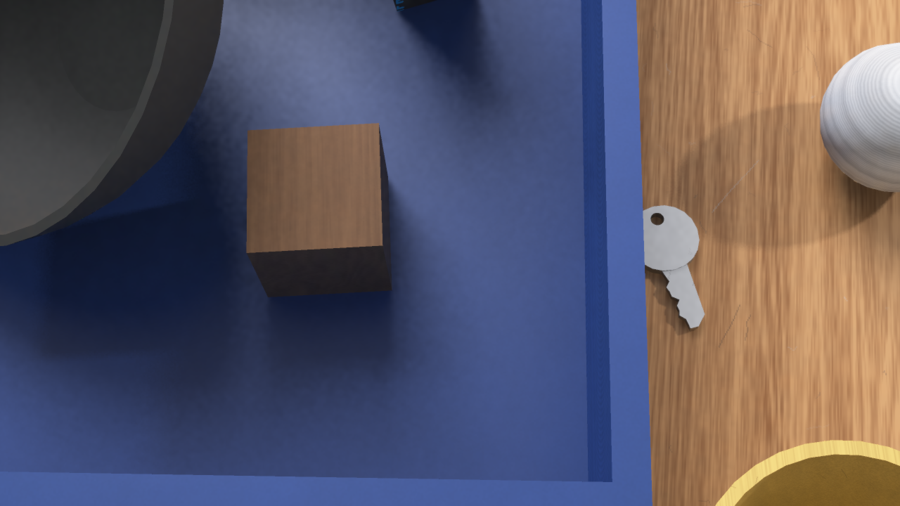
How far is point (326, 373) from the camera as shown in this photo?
1.230 feet

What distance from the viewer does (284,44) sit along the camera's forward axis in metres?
0.414

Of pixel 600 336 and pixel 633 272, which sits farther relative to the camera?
pixel 600 336

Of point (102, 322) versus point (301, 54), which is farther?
point (301, 54)

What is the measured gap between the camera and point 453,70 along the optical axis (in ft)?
1.341

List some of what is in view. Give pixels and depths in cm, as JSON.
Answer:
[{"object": "block", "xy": [318, 210], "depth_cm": 35.3}]

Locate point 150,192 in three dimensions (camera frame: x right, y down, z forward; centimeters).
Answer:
(-9.0, -1.8, 39.7)

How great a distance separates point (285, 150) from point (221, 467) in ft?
0.296

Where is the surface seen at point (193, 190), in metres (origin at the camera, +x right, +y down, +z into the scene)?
(-0.078, -0.019, 0.396)

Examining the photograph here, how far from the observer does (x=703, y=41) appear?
1.356 feet

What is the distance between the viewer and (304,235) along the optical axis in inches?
13.82

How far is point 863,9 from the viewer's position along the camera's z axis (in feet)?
1.364

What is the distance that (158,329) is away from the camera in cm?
38.1

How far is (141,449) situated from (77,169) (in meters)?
0.085

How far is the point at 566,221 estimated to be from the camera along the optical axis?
0.390 metres

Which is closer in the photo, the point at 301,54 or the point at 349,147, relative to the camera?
the point at 349,147

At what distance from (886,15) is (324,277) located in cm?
19.7

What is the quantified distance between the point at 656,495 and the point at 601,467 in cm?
5.1
